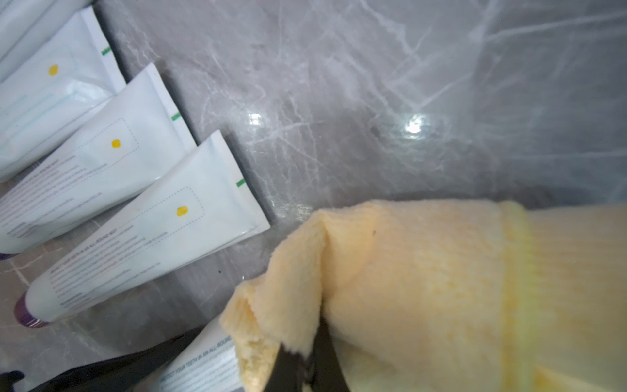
(1) Is pixel (555, 97) more in the foreground than the tube @ (203, 363)? (Y/N)
Solution: Y
(2) How far is pixel (395, 70) from me, looking through this camera?
Solution: 0.077 metres
(3) From this vantage point, how far off is pixel (139, 308)?
Solution: 0.135 metres
(4) What's the depth of pixel (197, 76) in this frame?
Solution: 0.098 metres
(5) Find the distance between pixel (179, 244) and the camera.
Solution: 0.111 metres
